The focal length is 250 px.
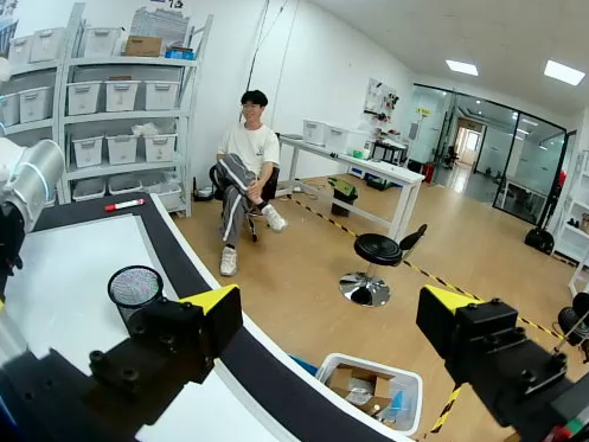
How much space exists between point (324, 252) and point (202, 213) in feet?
4.08

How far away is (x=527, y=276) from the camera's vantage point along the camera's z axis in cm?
189.5

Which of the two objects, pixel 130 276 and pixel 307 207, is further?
pixel 307 207

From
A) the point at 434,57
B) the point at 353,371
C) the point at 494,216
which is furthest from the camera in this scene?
the point at 494,216

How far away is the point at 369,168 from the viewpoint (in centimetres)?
195.7

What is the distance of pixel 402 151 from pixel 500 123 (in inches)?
114.90

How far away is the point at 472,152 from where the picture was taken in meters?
4.65

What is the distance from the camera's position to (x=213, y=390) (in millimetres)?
266

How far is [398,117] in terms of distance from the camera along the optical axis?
5171 mm

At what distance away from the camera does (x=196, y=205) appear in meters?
2.50

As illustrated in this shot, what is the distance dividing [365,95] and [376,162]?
2.63 metres

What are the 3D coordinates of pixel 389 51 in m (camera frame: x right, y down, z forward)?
(1.830, -3.404, 3.911)

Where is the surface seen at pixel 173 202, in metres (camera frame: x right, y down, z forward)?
(-1.086, -0.148, 2.046)

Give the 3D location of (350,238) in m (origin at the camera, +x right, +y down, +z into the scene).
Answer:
(0.541, 0.177, 2.397)

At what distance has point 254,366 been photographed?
322 millimetres

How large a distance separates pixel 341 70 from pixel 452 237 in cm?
298.3

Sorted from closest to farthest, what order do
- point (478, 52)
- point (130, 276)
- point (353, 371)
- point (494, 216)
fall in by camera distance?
1. point (130, 276)
2. point (353, 371)
3. point (478, 52)
4. point (494, 216)

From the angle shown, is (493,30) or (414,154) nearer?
(493,30)

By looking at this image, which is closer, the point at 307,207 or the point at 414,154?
the point at 307,207

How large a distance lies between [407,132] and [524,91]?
126.50 inches

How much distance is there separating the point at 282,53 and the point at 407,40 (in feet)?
7.81

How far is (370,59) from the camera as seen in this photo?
368.7 cm

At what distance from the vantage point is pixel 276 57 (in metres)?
2.55
